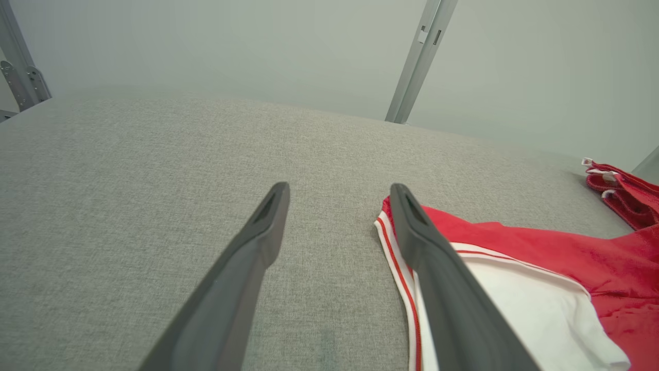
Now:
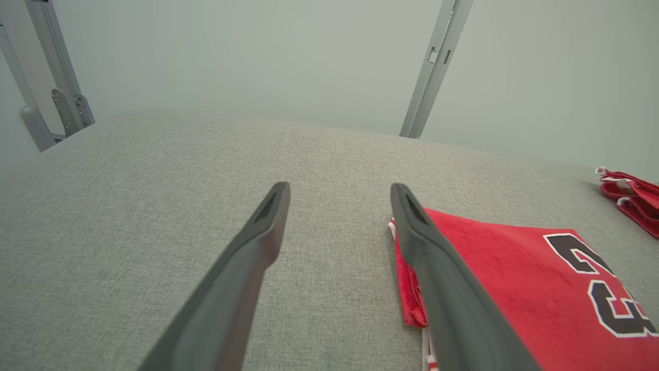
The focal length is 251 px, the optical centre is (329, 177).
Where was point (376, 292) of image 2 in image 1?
[358, 301]
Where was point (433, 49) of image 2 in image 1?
[423, 28]
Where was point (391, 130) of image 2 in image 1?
[377, 113]
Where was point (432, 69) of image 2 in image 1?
[422, 49]
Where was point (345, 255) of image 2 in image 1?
[325, 259]
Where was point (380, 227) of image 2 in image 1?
[365, 225]
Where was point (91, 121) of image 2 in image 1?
[48, 98]
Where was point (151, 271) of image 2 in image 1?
[95, 284]
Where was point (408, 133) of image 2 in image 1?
[394, 116]
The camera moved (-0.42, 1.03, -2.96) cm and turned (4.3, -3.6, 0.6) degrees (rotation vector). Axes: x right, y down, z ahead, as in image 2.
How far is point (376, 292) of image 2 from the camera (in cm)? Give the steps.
In image 1: (358, 301)
Lens distortion: small
Corrected for the turn = (358, 301) rotated by (-4.3, 3.6, -0.6) degrees = (377, 326)
Disparity in y = 326 - 292 = 34 px
Pixels from centre = 326 - 177 = 149 px
Depth = (focal length · move down - pixels from centre · move ahead) / disparity = (251 · 1.03 - 149 · (-2.96)) / 34 = (258.53 - (-441.04)) / 34 = 699.57 / 34 = 20.6 cm
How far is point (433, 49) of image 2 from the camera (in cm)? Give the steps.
In image 1: (423, 28)
Lens distortion: small
Corrected for the turn = (423, 28) rotated by (-4.3, 3.6, -0.6) degrees = (436, 48)
Disparity in x = 436 - 433 = 3 px, too small to triangulate
Depth ≈ 66.0 cm
